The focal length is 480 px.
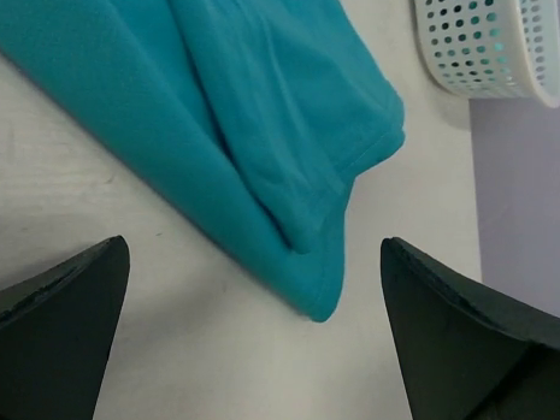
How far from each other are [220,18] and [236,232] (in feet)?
0.29

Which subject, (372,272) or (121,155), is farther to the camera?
(372,272)

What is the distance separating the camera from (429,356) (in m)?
0.10

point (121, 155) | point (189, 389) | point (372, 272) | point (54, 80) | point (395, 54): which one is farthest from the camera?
point (395, 54)

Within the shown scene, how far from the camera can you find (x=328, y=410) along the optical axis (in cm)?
27.0

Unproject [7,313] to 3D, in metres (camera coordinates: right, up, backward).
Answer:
(-0.050, -0.019, -0.086)

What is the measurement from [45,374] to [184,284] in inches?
3.84

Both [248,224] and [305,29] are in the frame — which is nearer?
[248,224]

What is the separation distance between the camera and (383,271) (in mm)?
147

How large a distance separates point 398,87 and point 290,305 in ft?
0.69

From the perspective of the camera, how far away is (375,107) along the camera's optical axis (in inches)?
10.85

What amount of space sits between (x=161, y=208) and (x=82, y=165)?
0.119 feet

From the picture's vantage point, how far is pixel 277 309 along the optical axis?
0.781ft

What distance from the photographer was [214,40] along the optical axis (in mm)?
185

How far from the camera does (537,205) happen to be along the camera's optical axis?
1.823 ft

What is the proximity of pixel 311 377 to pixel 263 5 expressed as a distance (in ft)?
0.63

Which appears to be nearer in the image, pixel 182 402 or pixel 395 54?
pixel 182 402

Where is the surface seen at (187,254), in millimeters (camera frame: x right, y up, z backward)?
(-38, -18, -193)

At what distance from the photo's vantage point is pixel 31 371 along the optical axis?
0.09 metres

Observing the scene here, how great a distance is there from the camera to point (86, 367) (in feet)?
0.38

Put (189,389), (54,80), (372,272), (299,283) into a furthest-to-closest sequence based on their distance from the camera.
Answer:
(372,272) > (299,283) > (189,389) > (54,80)

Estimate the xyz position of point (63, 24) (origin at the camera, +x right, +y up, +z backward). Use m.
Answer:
(-0.066, 0.056, -0.140)

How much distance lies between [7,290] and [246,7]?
0.16 metres
